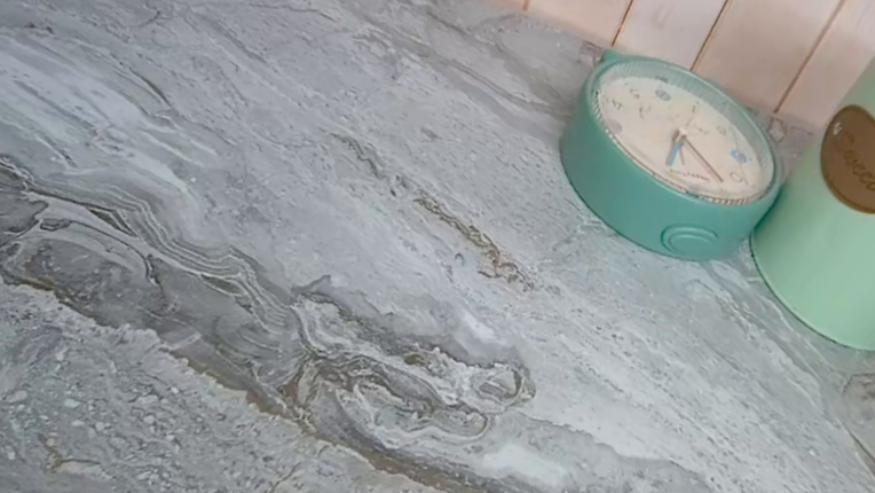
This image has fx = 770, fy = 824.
Q: Hey, how wide's the green clock? Use cm.
A: Best guess: 11.1 centimetres.
Q: How far off is the green clock from whoever took this picture? Use cm.
A: Estimated at 41.8 centimetres.
